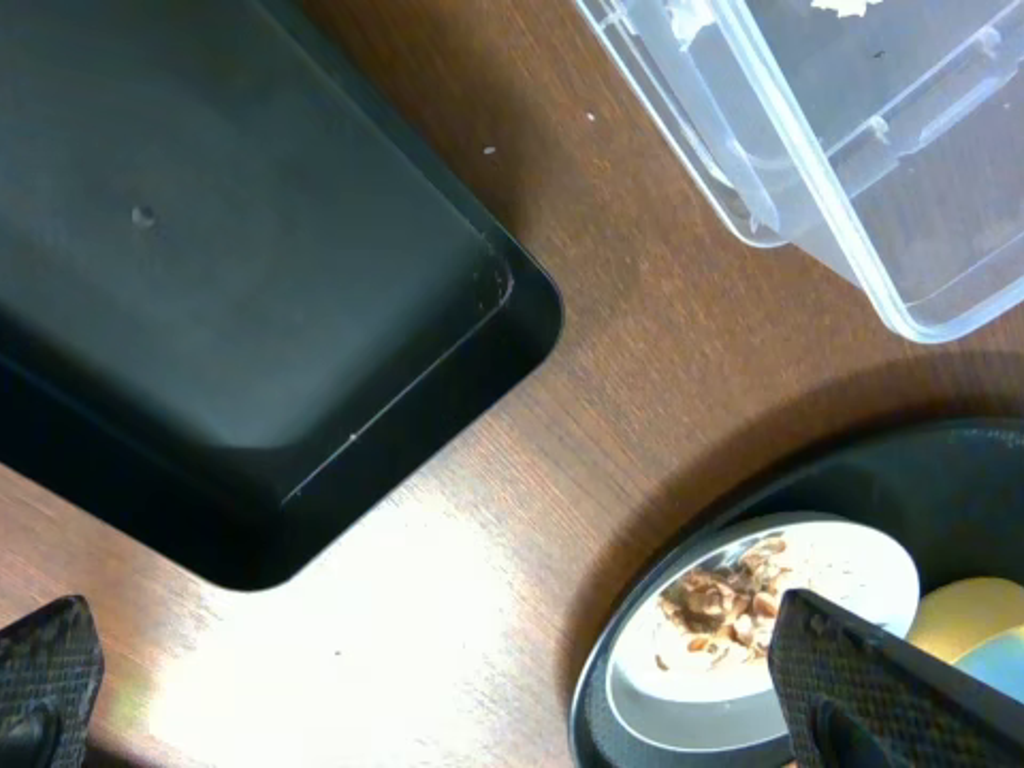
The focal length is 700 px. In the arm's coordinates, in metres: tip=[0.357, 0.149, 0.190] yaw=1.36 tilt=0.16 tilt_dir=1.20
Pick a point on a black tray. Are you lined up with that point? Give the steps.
Black tray: pixel (124, 242)
Spot straight below the gripper: (362, 236)
Offset right in the picture: about -0.090 m
Offset up in the picture: about 0.001 m
Picture right, in the arm's axes = (cos(yaw), sin(yaw)) = (cos(1.36), sin(1.36)) = (0.209, 0.978)
Picture up, in the arm's axes = (-sin(yaw), cos(yaw)) = (-0.978, 0.209)
Move = offset right * picture right + offset up * picture up = -0.090 * (0.209, 0.978) + 0.001 * (-0.978, 0.209) = (-0.020, -0.088) m
Target = tip + move = (0.357, 0.149) + (-0.020, -0.088) = (0.337, 0.061) m
Distance to move = sqrt((-0.020)^2 + (-0.088)^2) = 0.090 m
Lined up (within 0.02 m)? 0.090 >= 0.02, so no
